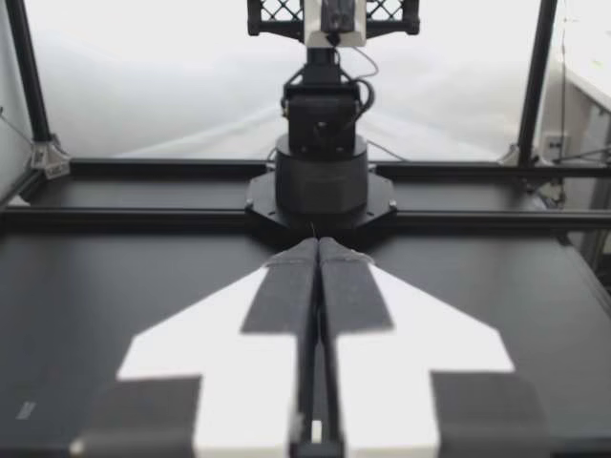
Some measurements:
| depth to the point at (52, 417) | 50.1 centimeters |
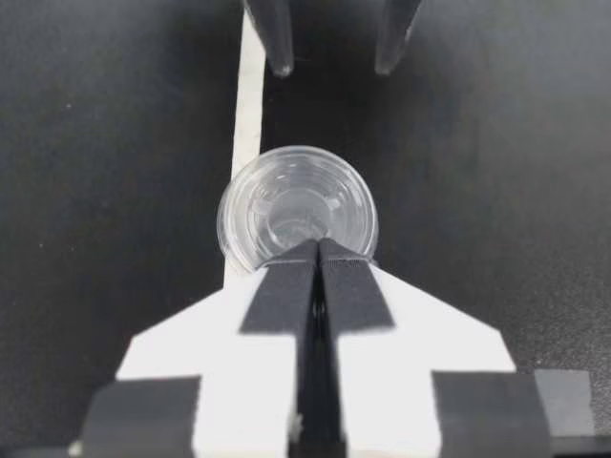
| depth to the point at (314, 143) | 21.5 centimeters |
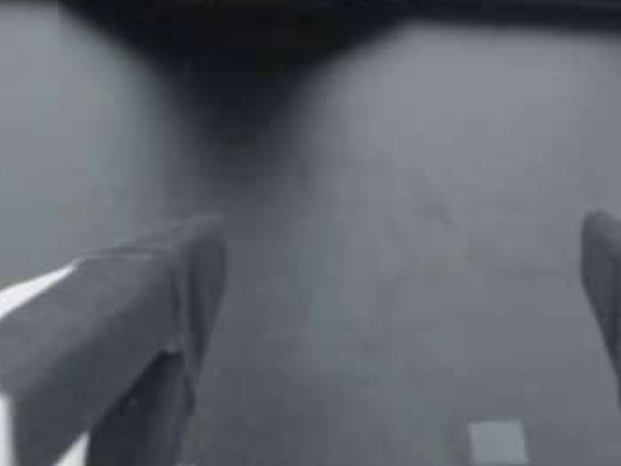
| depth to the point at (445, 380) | 40.6 centimeters |
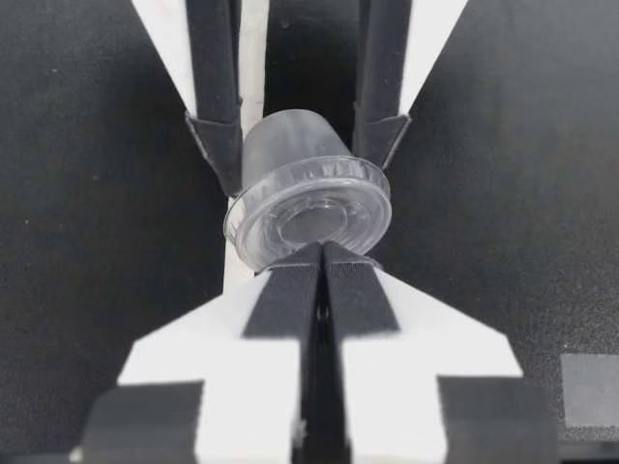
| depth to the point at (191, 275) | 18.6 centimeters |
